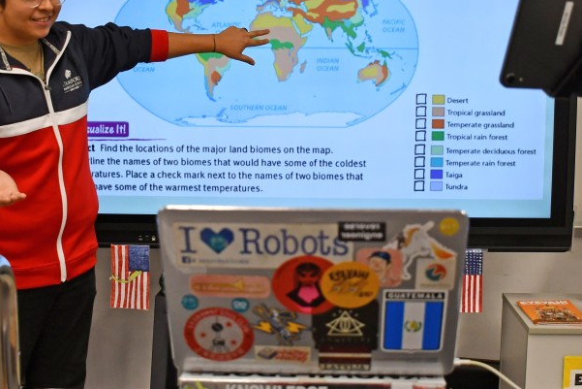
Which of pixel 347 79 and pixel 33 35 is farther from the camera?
pixel 347 79

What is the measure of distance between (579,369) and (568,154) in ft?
2.38

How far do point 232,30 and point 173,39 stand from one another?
0.19 m

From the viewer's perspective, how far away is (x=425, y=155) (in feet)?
8.17

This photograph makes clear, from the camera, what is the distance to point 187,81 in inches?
95.8

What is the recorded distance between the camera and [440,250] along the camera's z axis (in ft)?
2.75

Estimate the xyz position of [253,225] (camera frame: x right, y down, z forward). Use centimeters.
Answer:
(-5, 4, 82)

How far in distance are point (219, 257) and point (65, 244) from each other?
1257 millimetres

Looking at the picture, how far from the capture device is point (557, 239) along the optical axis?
2529 mm

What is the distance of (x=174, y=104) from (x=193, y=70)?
0.47 feet

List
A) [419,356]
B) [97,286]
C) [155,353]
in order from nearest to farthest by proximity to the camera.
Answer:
[419,356] → [155,353] → [97,286]

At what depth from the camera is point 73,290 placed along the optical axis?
79.7 inches

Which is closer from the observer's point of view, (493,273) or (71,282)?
(71,282)

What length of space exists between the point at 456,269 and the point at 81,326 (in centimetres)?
155

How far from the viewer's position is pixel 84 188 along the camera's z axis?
6.43 ft

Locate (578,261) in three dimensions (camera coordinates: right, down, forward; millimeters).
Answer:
(1168, 266, 2888)

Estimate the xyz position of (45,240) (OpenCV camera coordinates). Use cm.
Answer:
(-71, 13, 190)

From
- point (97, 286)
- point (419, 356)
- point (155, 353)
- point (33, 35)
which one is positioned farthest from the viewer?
point (97, 286)

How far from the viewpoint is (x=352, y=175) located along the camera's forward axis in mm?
2484

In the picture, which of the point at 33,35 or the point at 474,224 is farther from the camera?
the point at 474,224

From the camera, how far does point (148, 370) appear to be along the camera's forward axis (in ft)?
9.48

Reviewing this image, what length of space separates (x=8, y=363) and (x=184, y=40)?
1.30m

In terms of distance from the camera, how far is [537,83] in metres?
0.95
